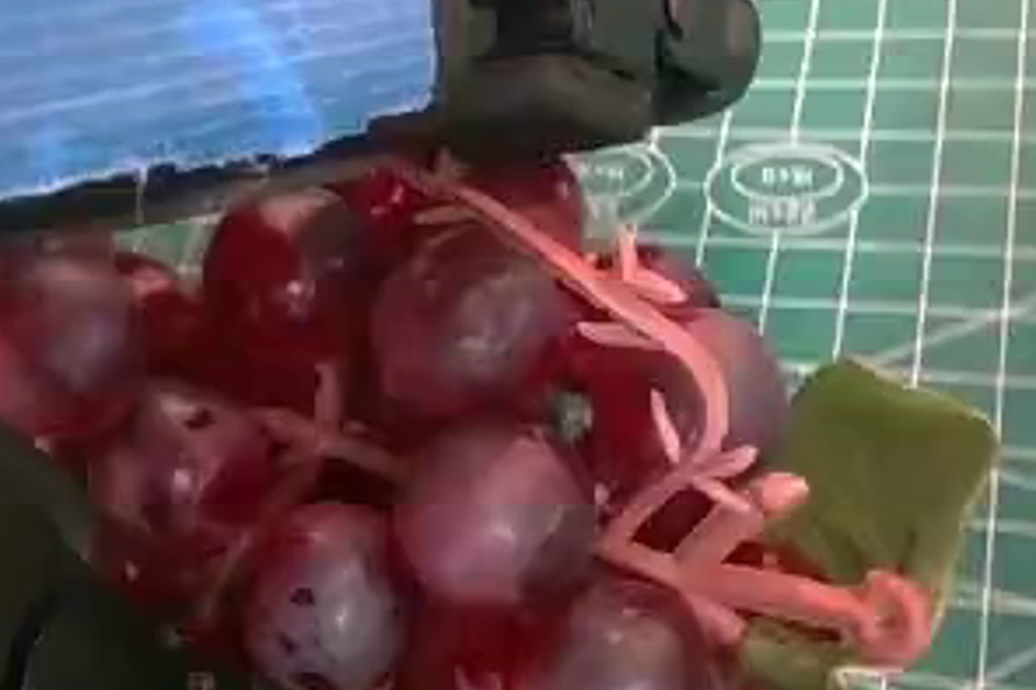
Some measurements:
Prompt: Ignore everything else; how wide is one of the grapes (cm)?
Response: 1.6 centimetres

Prompt: What's the camera depth reading for the grapes (cm)?
Response: 11.3 centimetres

